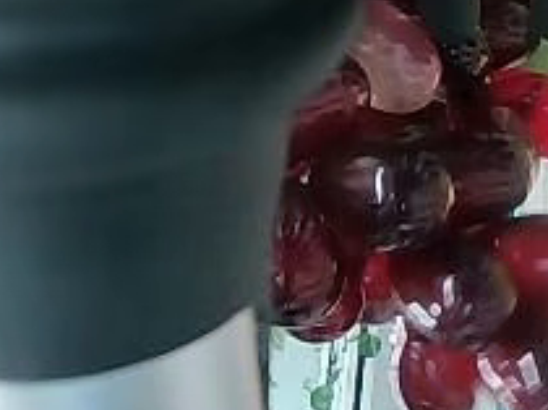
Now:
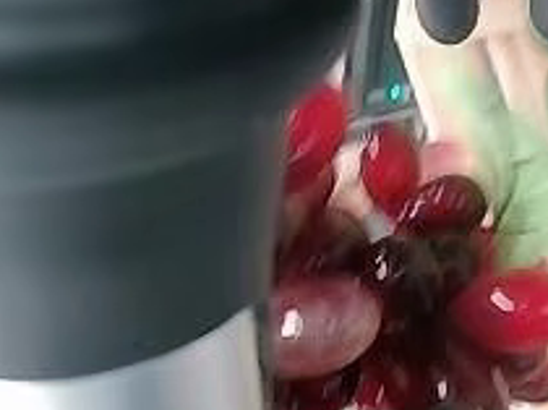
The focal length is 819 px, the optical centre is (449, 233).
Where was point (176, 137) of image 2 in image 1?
on the gripper
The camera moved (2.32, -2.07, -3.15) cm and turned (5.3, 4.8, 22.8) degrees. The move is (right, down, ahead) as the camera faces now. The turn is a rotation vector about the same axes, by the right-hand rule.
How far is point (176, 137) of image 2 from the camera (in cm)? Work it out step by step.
In image 1: it moves with the camera, so can't triangulate
Estimated depth ≈ 5.6 cm
